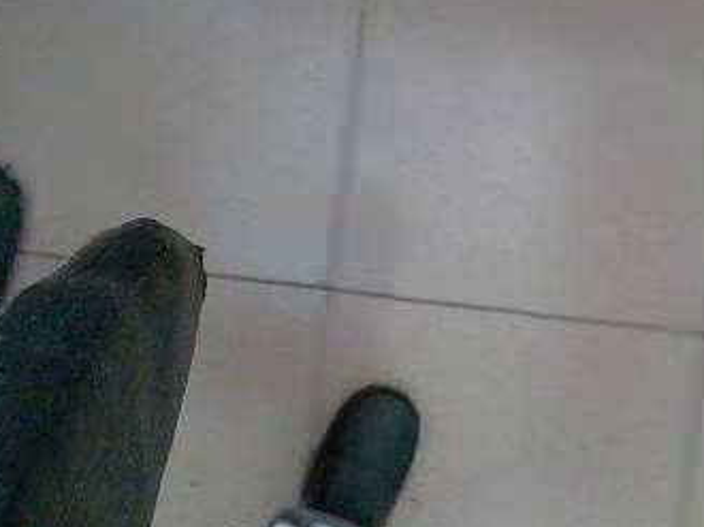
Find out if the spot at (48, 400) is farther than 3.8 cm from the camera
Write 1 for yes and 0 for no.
1
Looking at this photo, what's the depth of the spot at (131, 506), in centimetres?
8.1 cm
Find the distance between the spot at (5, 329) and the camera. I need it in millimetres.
72 mm
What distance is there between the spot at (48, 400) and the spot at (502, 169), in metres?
0.609 m
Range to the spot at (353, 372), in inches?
25.8 in
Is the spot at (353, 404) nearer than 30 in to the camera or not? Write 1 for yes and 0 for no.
1
